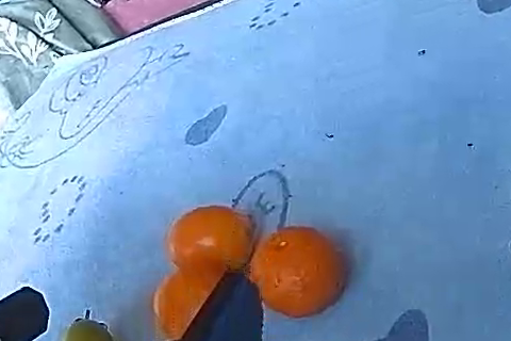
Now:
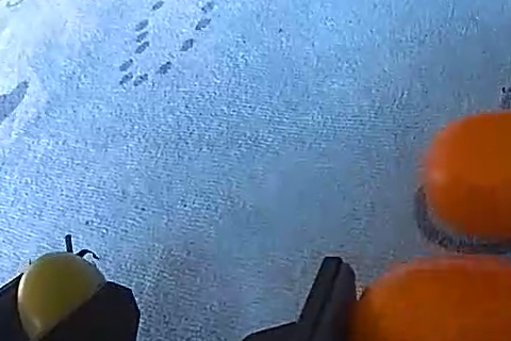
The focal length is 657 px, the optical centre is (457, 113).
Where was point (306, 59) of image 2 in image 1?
[134, 207]
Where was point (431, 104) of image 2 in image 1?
hidden
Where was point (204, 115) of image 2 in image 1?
[80, 251]
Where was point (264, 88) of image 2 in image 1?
[112, 229]
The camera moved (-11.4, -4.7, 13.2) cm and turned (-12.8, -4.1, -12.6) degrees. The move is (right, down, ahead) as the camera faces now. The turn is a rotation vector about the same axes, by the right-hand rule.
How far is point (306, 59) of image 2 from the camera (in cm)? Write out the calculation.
Same point in image 1: (134, 207)
Lens distortion: too large to triangulate
Depth ≈ 25.5 cm
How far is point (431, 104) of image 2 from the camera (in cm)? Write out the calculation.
Same point in image 1: hidden, so can't triangulate
Depth ≈ 22.5 cm
